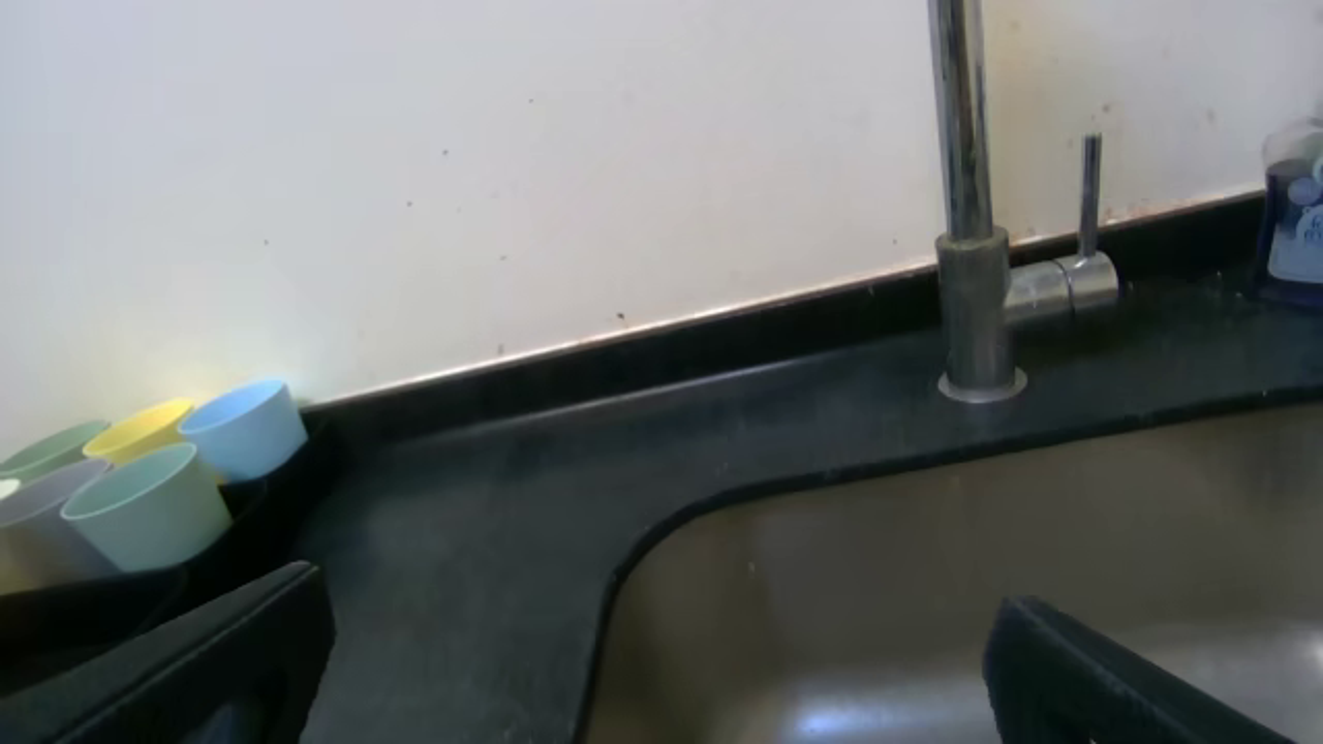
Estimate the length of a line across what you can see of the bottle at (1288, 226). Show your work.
Physical size ≈ 10.5 cm
Endpoints: (1288, 127), (1288, 300)
Size in the image = 300 − 127 = 173 px
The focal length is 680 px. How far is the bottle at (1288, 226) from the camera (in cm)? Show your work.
Depth = focal length × physical size / size in the image = 680 × 10.5 / 173 = 41.3 cm
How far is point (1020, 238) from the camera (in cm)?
48.0
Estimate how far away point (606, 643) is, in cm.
31.7
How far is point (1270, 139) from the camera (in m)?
0.42
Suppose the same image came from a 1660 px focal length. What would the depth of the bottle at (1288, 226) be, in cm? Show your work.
Depth = focal length × physical size / size in the image = 1660 × 10.5 / 173 = 100.8 cm
